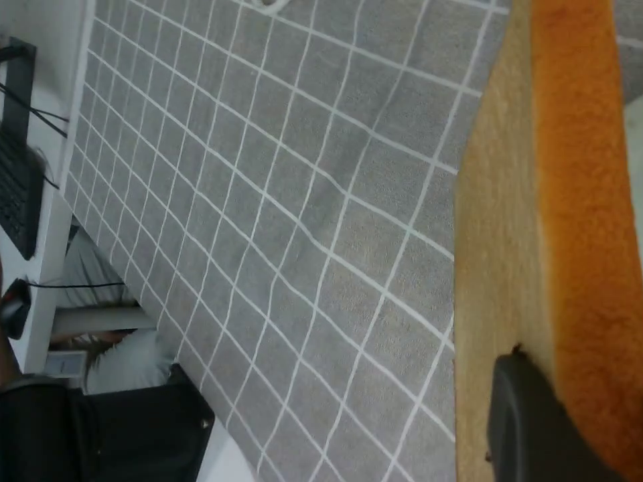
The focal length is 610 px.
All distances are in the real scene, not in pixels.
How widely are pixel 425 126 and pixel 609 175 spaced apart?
0.239 metres

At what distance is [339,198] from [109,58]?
1.484ft

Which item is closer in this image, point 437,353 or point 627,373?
point 627,373

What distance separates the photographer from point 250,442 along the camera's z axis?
449mm

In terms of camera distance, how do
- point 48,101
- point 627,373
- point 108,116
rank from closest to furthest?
1. point 627,373
2. point 108,116
3. point 48,101

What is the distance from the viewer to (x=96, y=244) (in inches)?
28.66

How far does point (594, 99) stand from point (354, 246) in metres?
0.272

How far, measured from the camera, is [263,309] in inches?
17.52

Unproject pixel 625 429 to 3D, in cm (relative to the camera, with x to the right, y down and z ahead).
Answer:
(4.4, 2.7, 8.8)

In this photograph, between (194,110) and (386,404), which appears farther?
(194,110)

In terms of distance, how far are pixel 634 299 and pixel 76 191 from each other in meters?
0.798

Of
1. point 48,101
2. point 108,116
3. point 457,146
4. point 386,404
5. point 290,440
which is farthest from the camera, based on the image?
point 48,101

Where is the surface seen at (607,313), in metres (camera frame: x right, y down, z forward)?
(0.040, 0.010, 0.086)

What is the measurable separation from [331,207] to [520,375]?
28.9 cm

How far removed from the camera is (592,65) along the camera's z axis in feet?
0.328

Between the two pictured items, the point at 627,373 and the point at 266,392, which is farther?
the point at 266,392

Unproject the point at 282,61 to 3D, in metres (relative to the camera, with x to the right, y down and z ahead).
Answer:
(-0.028, -0.128, 0.437)

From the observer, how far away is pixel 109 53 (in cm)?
70.5

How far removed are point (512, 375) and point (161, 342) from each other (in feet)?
1.697

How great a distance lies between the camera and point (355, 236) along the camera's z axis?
0.367 metres

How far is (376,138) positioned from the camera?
13.90 inches

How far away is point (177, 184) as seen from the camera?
0.564 metres

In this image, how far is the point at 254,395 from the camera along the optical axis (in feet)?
1.475
